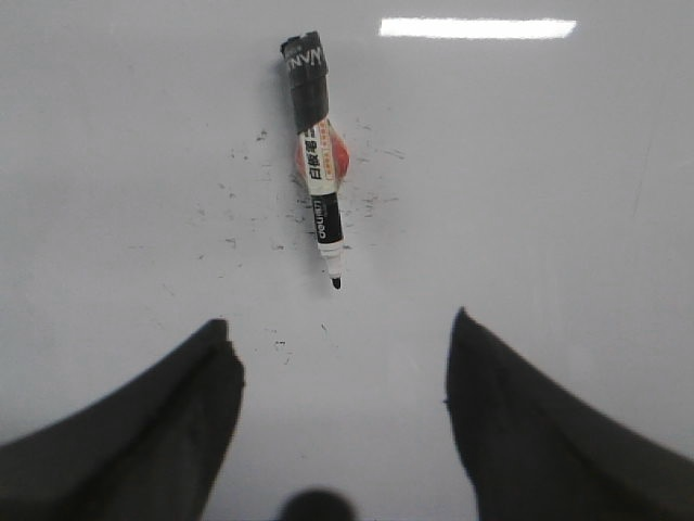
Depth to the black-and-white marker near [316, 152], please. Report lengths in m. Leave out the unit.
0.275
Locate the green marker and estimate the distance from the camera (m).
no green marker visible
